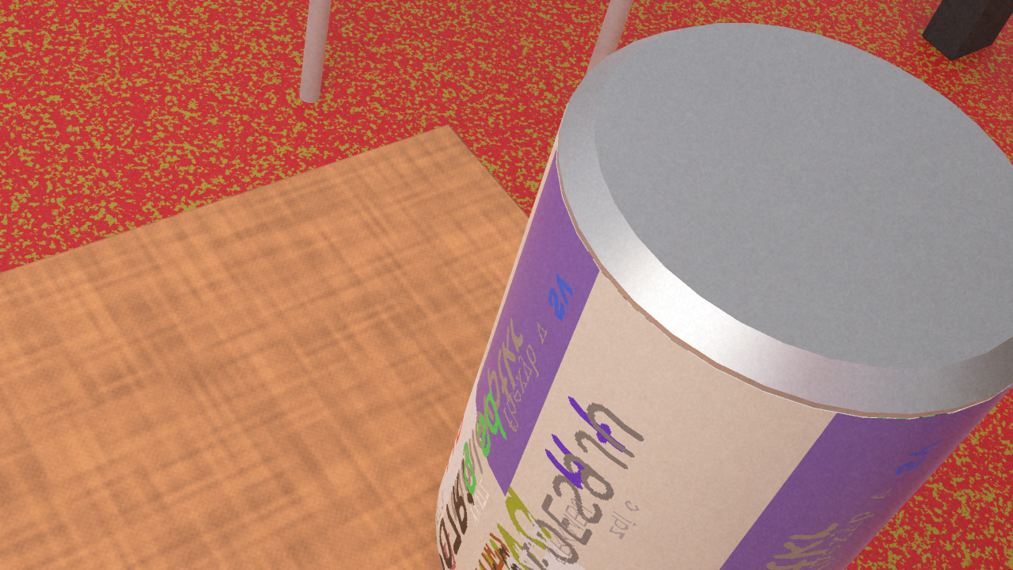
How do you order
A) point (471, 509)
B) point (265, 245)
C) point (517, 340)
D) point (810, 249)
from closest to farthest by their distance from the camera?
point (810, 249) → point (517, 340) → point (471, 509) → point (265, 245)

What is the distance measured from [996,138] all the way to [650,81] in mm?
1976

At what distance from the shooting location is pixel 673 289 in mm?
149

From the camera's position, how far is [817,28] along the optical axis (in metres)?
2.068

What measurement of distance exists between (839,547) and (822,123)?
6.3 cm

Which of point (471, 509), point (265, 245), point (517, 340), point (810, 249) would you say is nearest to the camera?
point (810, 249)

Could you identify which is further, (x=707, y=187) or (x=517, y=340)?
(x=517, y=340)

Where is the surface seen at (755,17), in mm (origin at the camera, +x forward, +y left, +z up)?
(2052, -425, 457)

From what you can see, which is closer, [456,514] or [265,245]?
[456,514]

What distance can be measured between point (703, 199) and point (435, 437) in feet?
0.379

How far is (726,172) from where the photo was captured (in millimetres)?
164

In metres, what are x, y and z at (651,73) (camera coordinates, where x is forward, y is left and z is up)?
(0.174, -0.021, 0.031)

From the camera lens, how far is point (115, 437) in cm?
24.2

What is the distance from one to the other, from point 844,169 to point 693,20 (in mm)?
1905

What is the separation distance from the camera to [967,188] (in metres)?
0.172

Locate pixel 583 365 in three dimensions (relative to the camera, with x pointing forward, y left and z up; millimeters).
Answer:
(165, -11, -11)

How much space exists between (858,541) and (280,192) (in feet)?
0.548

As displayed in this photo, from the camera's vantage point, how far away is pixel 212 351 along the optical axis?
0.260 meters

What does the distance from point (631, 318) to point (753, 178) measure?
0.093 feet

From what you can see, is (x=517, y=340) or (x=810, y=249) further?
(x=517, y=340)

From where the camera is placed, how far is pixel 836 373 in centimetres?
14.6

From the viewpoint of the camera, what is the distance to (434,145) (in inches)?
12.42

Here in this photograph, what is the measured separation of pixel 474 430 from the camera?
0.681 feet
